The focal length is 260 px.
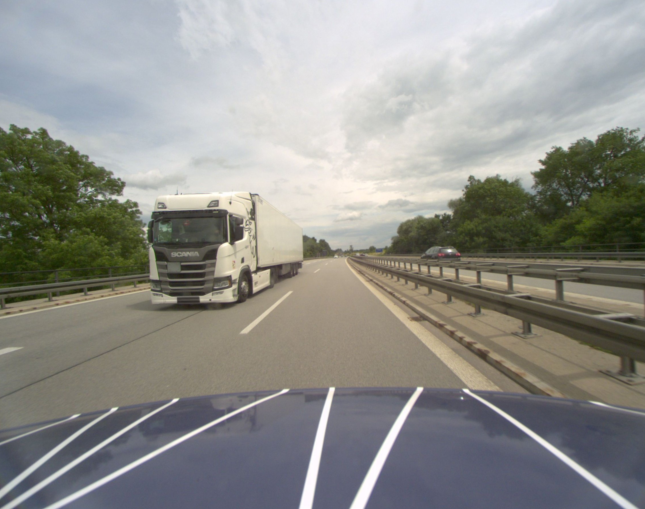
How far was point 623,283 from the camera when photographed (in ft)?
12.2

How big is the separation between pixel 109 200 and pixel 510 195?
65.4 m

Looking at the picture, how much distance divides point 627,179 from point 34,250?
80.6 meters

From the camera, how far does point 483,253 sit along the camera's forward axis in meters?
14.9

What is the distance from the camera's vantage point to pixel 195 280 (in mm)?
7760

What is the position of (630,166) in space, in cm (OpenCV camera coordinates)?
(5359, -1523, 4332)

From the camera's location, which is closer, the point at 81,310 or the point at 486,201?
the point at 81,310

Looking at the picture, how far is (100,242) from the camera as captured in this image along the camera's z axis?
23363 mm

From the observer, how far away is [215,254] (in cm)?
772

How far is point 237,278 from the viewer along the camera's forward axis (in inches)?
327

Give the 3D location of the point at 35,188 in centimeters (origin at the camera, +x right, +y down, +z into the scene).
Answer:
(-2281, -520, 2177)

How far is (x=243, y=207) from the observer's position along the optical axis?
30.6 ft

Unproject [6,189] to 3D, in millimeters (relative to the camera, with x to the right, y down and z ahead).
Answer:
(-26054, -5369, 22642)

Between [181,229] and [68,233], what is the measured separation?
2332cm

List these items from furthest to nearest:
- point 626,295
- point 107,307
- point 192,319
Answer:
point 107,307
point 192,319
point 626,295

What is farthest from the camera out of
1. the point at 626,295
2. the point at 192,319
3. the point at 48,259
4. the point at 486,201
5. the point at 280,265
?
the point at 486,201

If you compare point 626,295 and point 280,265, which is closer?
point 626,295

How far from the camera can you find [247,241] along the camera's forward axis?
9.27 meters

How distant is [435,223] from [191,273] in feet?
255

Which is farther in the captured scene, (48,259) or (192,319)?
(48,259)

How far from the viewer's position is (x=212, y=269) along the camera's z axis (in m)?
7.66

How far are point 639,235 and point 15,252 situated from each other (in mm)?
50576

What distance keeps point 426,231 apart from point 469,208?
19.9m
